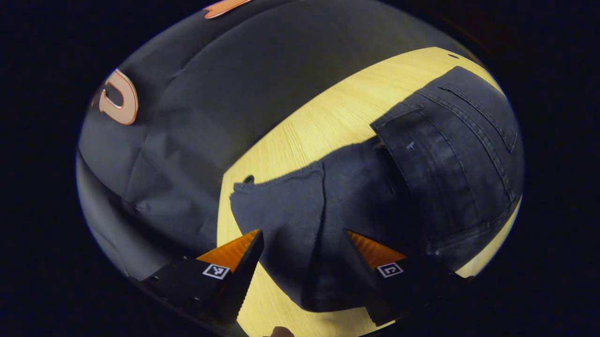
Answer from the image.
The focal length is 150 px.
Quick one: depth of point (290, 82)? [millimetres] -> 369 mm
Where along the depth axis is point (204, 192), counting from the camera? [millimetres] -> 581 mm
Need the farther of point (251, 93) and point (179, 153) from the camera. -> Point (179, 153)
Give me the depth of point (350, 69). [millimetres] -> 344 mm
More than 600 mm between the camera and point (293, 80)? Yes or no? -> No
How long would a straight line from point (290, 82) to point (204, 192) be? [millimetres] -> 613 mm
